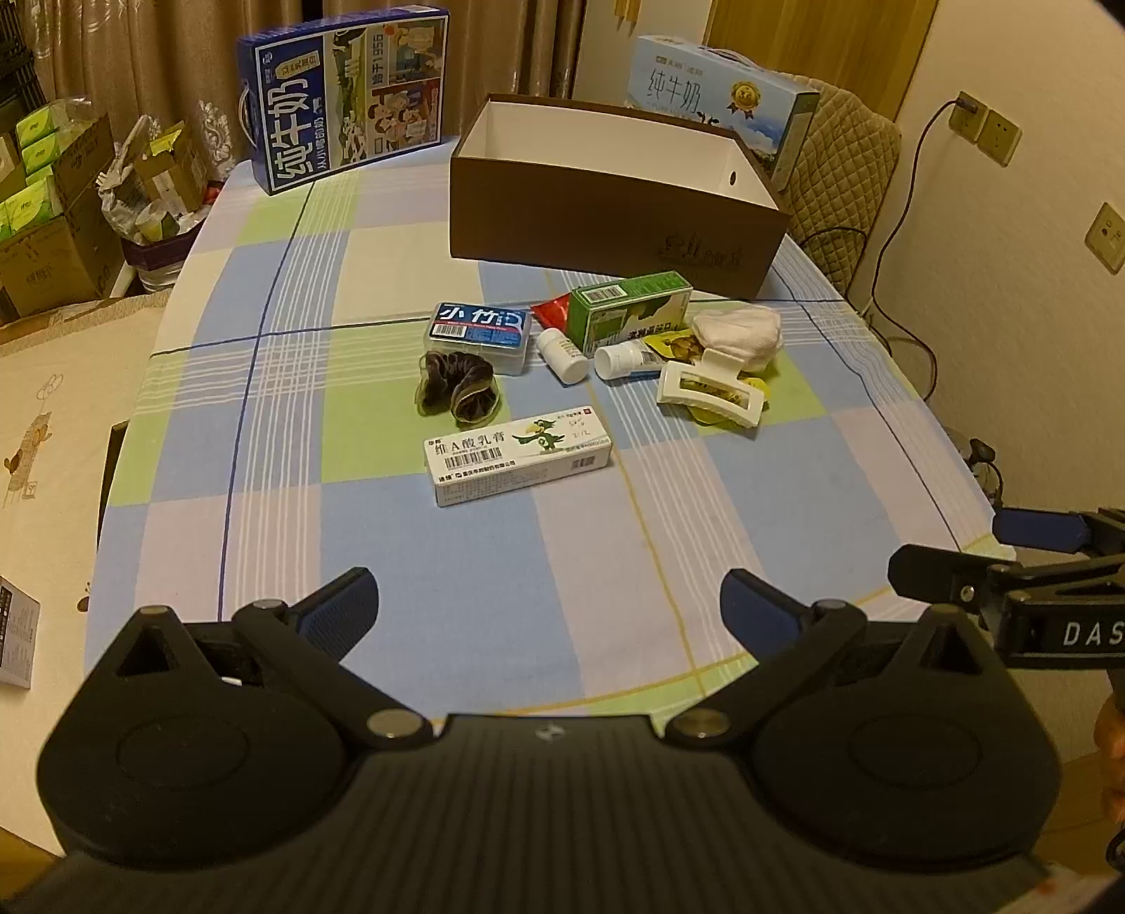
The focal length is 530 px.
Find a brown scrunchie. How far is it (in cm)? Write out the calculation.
Position in the image: (458, 382)
Endpoints: (420, 383), (499, 393)
Size in pixels = sqrt((499 - 420)^2 + (393 - 383)^2) = 80 px
Real size ≈ 6.2 cm
Distance from the camera = focal length * real size / size in pixels = 530 * 6.2 / 80 = 41.1 cm
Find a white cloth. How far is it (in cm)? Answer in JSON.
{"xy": [747, 335], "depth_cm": 41.5}
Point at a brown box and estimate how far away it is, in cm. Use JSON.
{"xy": [568, 185], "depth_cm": 44.7}
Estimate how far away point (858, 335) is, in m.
0.538
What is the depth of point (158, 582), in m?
0.278
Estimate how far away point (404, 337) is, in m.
0.444
